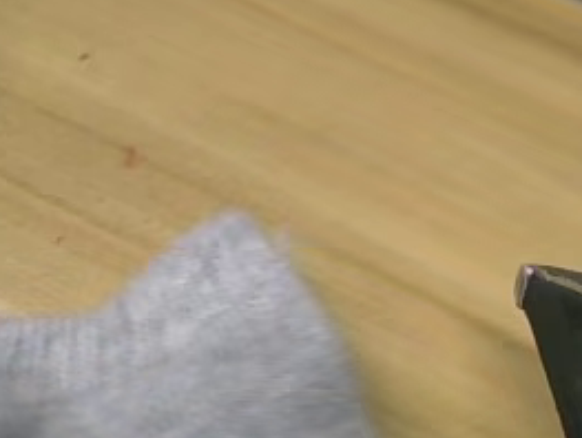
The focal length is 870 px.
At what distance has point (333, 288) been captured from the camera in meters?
0.128

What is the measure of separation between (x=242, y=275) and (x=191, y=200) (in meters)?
0.018

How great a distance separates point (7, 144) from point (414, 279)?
0.215 feet

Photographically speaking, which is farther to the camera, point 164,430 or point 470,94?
point 470,94

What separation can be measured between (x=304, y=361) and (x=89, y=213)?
0.133 feet

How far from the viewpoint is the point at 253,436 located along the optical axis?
4.26 inches

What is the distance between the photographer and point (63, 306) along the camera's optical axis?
12.1 centimetres

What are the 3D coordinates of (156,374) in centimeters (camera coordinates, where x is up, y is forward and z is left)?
(-2.1, 11.3, 1.8)

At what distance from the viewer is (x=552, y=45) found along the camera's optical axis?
15.2cm

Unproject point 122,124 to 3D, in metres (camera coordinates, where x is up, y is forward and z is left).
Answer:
(0.015, 0.136, 0.027)

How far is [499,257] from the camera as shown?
0.438 ft

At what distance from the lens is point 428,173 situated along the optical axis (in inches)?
5.46

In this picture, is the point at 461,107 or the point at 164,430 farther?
the point at 461,107

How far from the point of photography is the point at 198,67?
0.467 feet

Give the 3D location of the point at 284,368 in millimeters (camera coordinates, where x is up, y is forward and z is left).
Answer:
(-19, 112, 1)

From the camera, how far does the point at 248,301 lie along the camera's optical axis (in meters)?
0.118

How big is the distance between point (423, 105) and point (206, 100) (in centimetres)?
3.5

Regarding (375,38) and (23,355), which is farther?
(375,38)

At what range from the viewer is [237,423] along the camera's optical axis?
109 mm

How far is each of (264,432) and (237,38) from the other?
68 millimetres

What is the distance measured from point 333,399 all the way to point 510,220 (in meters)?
0.043
